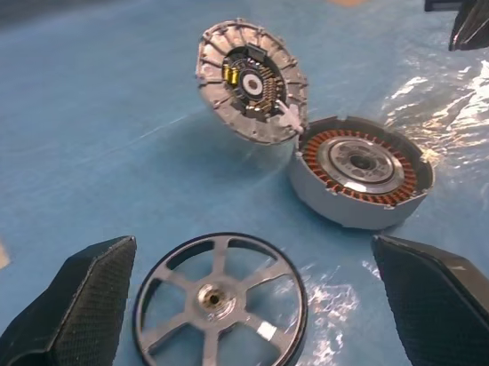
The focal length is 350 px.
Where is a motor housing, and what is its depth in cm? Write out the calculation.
Position in the image: (320, 190)
Opposite edges: (299, 143), (420, 204)
Span in pixels = sqrt((420 - 299)^2 + (204 - 143)^2) = 136 px
Physical span ≈ 8.7 cm
Depth = focal length * physical span / span in pixels = 350 * 8.7 / 136 = 22.4 cm
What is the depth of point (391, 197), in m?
0.22
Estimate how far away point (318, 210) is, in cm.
22.6
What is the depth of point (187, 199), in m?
0.24
